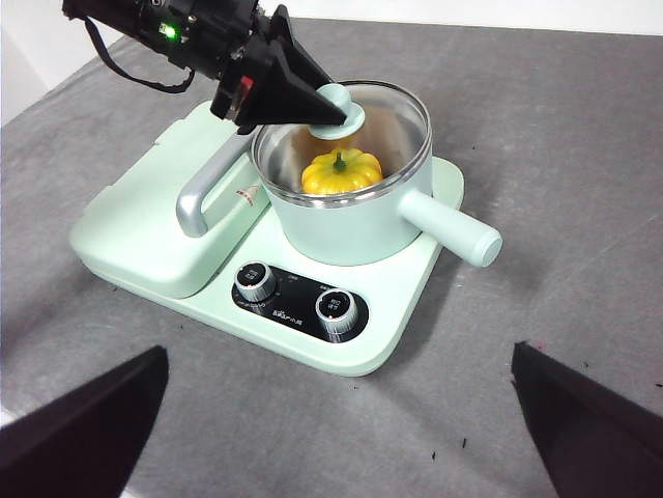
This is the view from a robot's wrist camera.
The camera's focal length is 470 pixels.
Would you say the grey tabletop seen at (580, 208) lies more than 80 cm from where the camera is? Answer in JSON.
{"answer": false}
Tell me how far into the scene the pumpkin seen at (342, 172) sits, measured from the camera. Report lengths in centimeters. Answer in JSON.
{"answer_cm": 43.5}
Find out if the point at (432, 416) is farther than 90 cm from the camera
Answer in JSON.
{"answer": false}
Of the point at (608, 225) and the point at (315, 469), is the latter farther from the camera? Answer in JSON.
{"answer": false}
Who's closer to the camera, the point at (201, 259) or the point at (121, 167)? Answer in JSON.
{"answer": "point at (201, 259)"}
